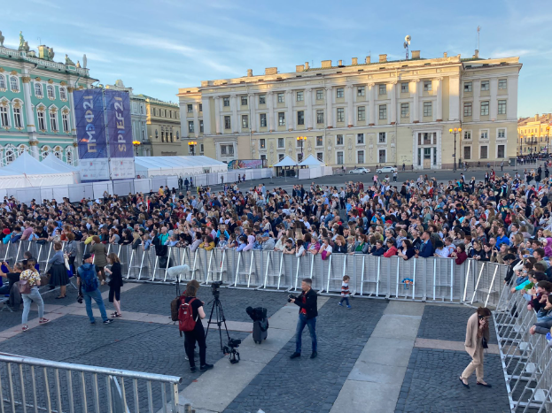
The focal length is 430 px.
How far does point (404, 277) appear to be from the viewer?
1077 cm

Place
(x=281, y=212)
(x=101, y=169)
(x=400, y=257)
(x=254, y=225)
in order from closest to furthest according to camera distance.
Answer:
(x=400, y=257) < (x=254, y=225) < (x=281, y=212) < (x=101, y=169)

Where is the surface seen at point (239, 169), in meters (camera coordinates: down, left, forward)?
(-5.20, 5.06, 60.30)

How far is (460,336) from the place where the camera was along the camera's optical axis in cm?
842

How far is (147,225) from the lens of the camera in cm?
1548

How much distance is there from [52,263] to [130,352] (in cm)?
498

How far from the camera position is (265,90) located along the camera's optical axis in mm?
77028

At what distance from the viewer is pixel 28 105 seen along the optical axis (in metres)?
56.3

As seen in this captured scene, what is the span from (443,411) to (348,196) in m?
18.7

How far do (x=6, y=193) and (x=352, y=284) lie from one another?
95.8 feet

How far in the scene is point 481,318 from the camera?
6363mm

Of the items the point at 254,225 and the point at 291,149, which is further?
the point at 291,149

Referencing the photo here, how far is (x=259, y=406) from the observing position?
6.36 meters

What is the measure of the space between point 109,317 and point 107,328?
0.78 m

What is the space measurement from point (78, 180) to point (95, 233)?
26945 millimetres

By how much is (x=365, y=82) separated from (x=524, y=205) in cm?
5719

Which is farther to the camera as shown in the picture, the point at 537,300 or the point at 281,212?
the point at 281,212

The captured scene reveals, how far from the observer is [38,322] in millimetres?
10195

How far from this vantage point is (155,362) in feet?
25.6

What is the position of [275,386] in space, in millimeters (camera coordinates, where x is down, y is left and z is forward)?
(2887, 12, 6910)

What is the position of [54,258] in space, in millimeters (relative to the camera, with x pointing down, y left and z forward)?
(1411, 5975, 11803)

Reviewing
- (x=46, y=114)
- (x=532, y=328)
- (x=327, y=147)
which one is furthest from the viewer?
(x=327, y=147)

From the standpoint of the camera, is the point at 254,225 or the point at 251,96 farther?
the point at 251,96
